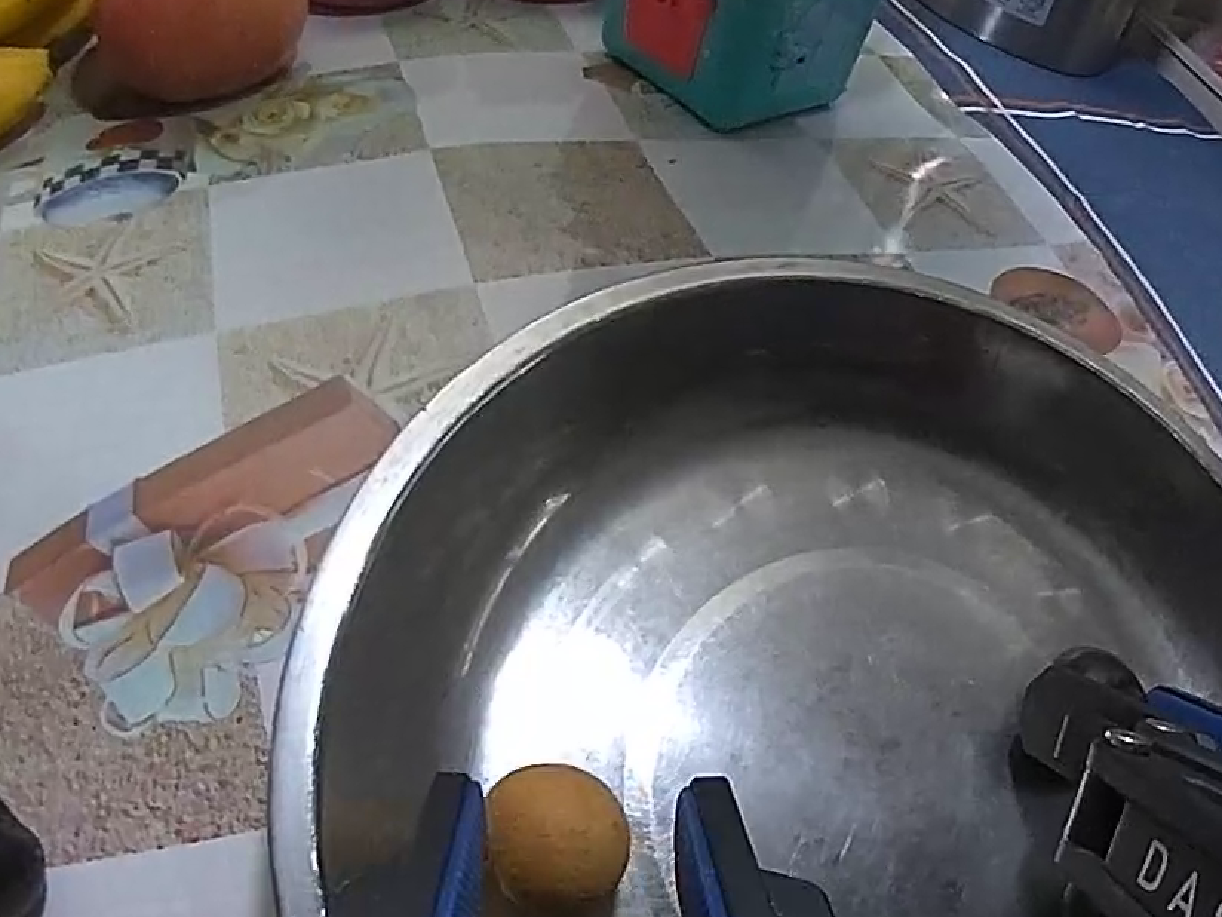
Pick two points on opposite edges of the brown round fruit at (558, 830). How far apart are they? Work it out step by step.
Physical span ≈ 2.4 cm
Opposite edges: (558, 764), (558, 907)
Span in the image = 907 − 764 = 143 px
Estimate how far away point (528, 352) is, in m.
0.174
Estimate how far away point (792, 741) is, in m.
0.176
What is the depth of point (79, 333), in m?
0.204
